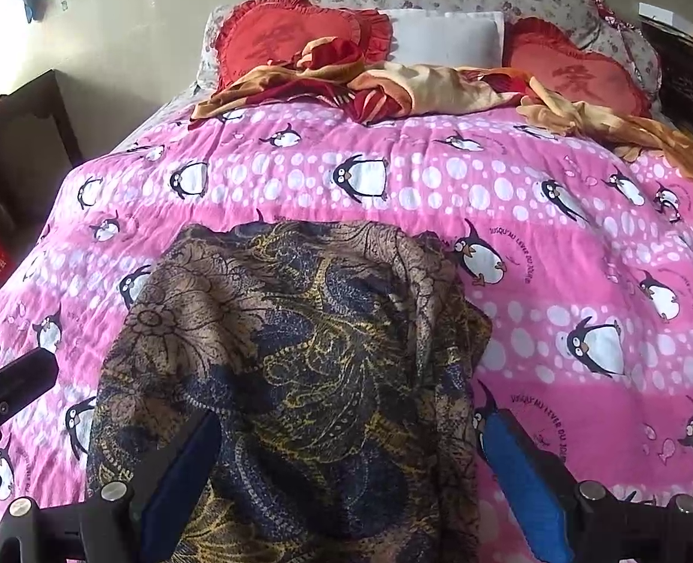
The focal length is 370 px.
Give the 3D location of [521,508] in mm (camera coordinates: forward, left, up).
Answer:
(76, -47, -59)

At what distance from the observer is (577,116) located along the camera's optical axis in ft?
1.30

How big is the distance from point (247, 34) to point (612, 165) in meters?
0.84

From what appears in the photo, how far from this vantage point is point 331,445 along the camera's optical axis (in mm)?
161

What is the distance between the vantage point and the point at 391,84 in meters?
0.40

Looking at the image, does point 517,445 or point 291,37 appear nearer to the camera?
point 517,445

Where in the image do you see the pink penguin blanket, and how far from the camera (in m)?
(613, 225), 0.293 m

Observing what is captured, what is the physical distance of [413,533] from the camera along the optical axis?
130 mm

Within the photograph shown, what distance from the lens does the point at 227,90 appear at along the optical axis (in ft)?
1.45

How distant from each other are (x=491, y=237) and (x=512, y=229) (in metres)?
0.02

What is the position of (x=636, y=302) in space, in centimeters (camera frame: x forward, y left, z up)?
(23.8, -24.1, -1.1)

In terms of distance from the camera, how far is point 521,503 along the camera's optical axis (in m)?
0.08

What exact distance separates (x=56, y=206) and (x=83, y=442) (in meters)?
0.42

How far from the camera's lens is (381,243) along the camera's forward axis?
23.9cm

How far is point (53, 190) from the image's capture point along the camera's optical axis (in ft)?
4.93

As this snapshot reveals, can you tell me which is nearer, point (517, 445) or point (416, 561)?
point (517, 445)

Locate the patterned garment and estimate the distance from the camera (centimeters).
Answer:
(295, 369), 19.3 centimeters

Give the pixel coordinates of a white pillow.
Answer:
[445,36]

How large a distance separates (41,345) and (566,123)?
624 mm

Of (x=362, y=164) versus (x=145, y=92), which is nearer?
(x=362, y=164)
